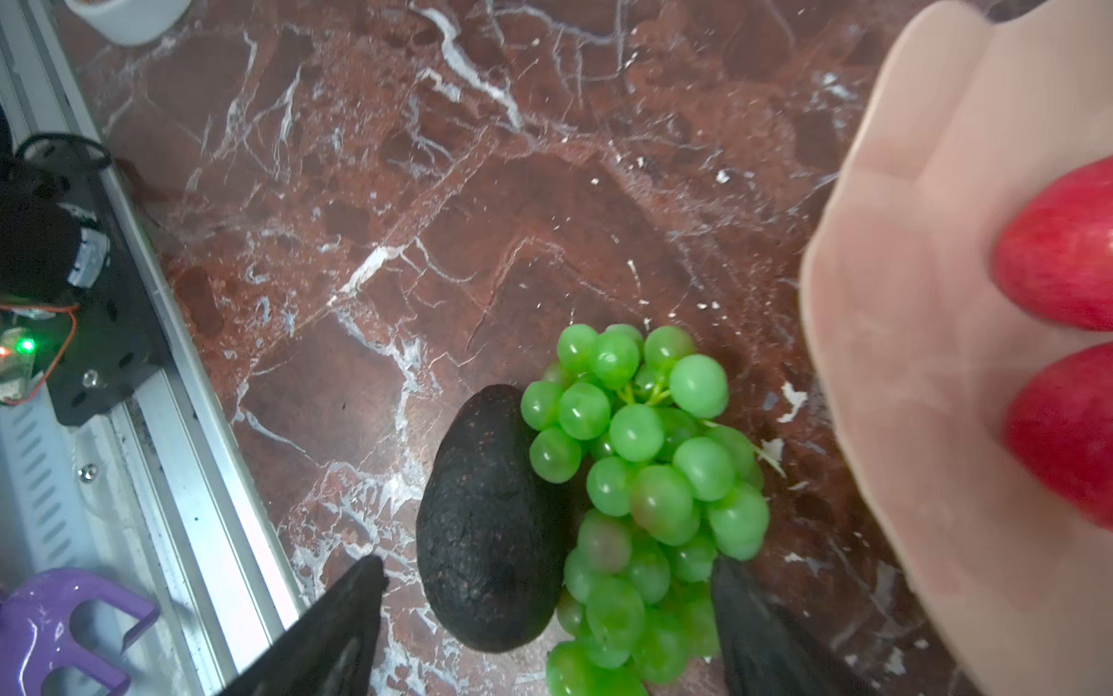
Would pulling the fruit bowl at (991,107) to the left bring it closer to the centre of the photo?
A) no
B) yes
B
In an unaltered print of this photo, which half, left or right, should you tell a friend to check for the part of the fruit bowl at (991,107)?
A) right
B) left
A
